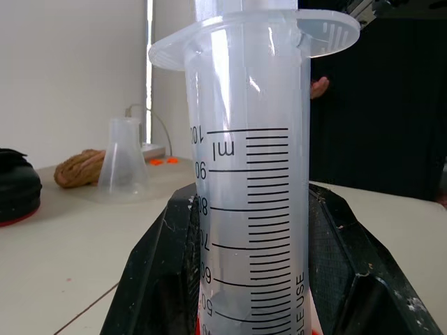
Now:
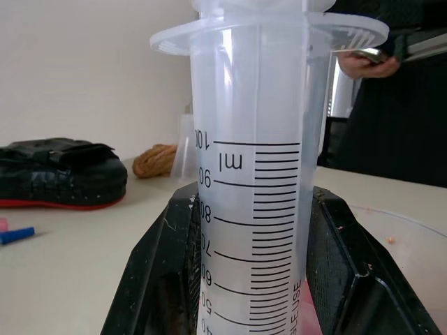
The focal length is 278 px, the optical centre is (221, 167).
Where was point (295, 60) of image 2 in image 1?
moved
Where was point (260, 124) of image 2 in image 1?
moved
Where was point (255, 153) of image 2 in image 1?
moved
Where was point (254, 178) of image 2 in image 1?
moved
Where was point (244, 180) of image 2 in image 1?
moved
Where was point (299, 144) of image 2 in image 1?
moved
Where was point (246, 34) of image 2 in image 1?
moved
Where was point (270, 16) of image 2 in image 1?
moved
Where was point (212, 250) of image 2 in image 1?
moved
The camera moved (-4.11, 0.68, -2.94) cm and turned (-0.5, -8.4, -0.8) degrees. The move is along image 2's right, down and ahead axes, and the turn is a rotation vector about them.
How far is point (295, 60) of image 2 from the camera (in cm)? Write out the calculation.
Match in image 1: it moved, so can't triangulate
Estimated depth ~ 6.5 cm
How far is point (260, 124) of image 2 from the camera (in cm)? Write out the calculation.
Match in image 1: it moved, so can't triangulate
Estimated depth ~ 6.6 cm
